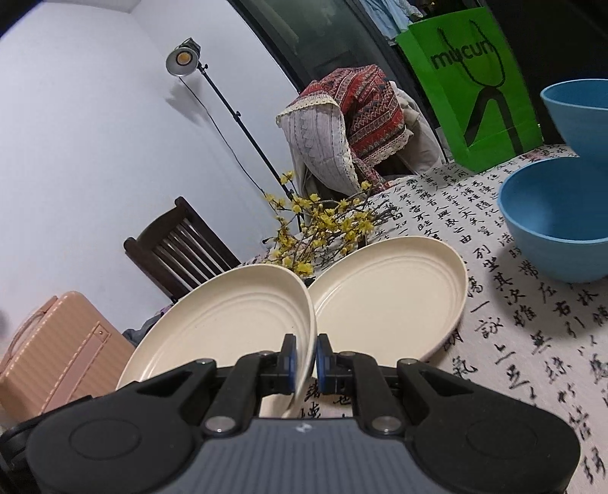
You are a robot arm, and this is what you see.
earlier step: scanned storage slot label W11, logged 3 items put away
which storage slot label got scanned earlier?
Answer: slot W11
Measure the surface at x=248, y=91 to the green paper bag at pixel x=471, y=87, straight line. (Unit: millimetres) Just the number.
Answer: 1522
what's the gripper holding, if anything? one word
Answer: plate
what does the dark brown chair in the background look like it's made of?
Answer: dark wood
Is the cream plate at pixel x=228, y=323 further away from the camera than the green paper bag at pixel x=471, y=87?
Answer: No.
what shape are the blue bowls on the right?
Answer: they're round and deep with a curved outside.
